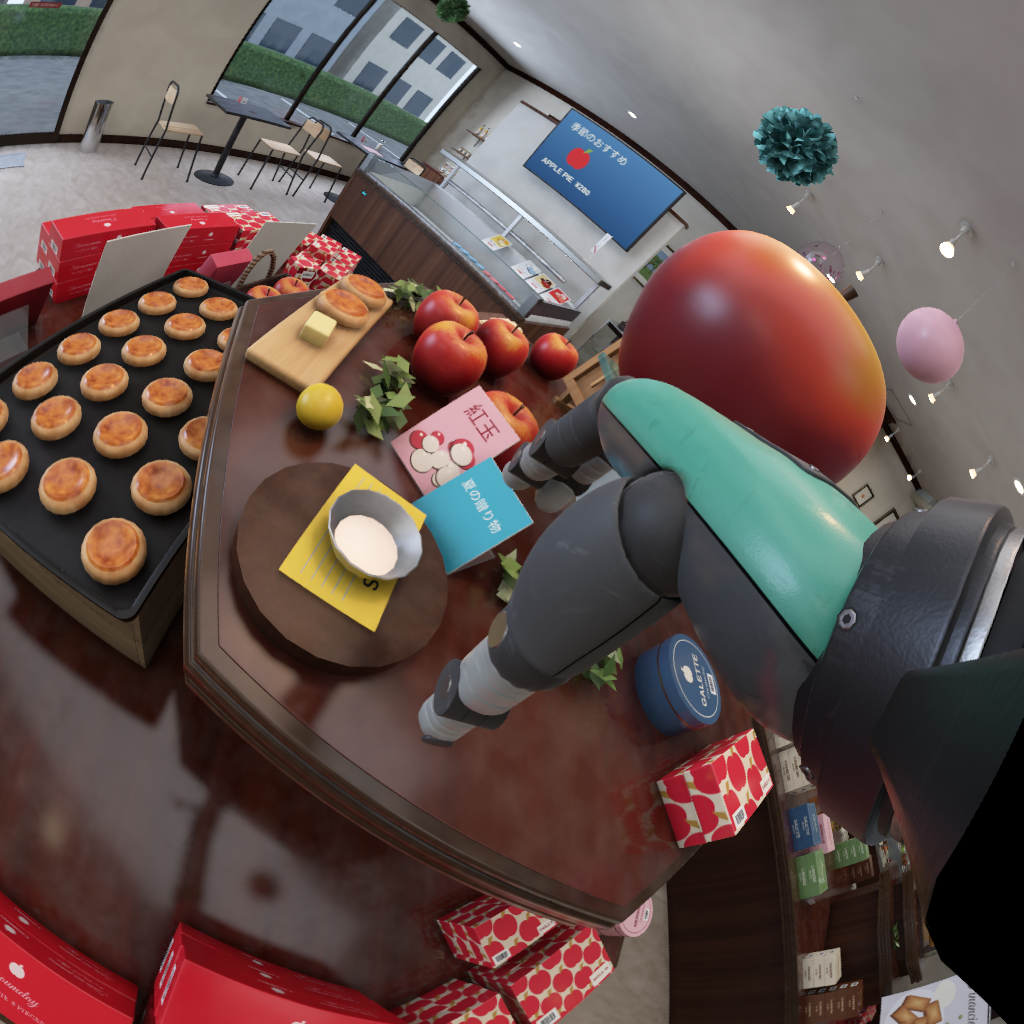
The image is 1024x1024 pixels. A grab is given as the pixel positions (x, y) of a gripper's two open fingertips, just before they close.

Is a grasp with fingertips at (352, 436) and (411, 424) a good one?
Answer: No

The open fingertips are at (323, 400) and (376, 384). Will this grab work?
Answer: No

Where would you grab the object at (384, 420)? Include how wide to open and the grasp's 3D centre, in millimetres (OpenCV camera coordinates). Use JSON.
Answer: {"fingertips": [[353, 433], [403, 412]], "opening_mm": 86, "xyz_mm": [-135, -92, 431]}

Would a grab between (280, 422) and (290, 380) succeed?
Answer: No

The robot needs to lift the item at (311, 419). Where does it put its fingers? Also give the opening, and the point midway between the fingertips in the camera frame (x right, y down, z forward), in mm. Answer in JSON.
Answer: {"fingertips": [[283, 403], [346, 430]], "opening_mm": 66, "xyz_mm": [-180, -86, 368]}

